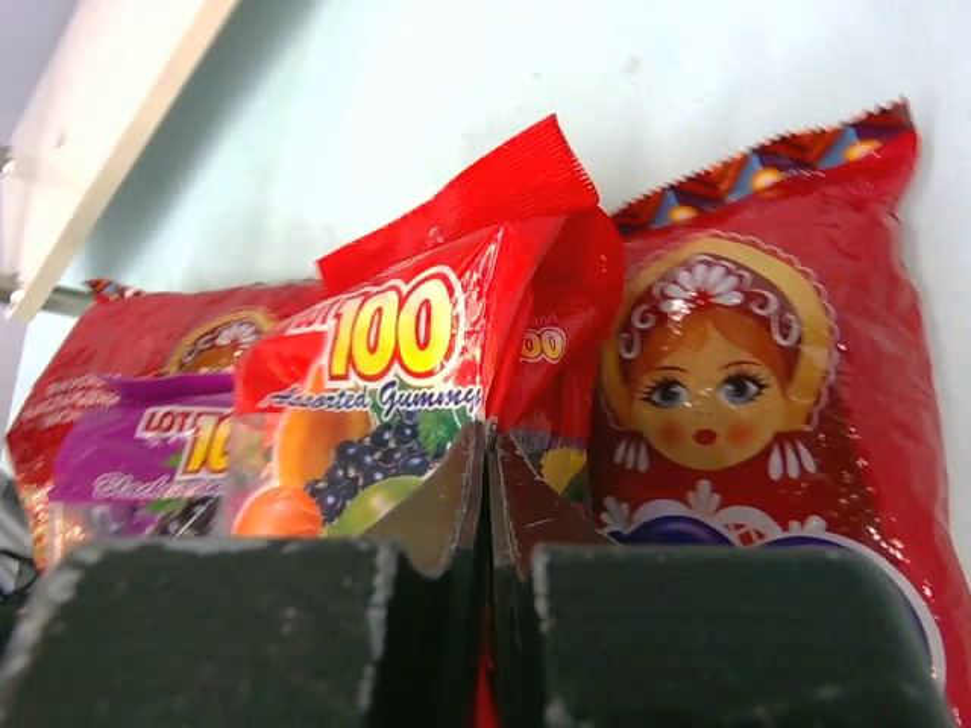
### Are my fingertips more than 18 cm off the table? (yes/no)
No.

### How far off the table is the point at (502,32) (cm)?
0.0 cm.

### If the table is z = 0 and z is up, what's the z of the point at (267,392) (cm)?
10.3 cm.

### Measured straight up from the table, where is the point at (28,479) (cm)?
9.8 cm.

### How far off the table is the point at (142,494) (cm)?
9.7 cm.

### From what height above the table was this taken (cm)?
21.0 cm.

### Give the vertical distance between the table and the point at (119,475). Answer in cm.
10.3 cm.

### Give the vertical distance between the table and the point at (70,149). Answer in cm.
6.6 cm.

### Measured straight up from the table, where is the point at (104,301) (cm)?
7.0 cm.

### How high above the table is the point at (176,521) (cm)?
9.0 cm.

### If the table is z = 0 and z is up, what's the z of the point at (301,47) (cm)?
0.0 cm.

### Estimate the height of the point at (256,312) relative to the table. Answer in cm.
4.8 cm.

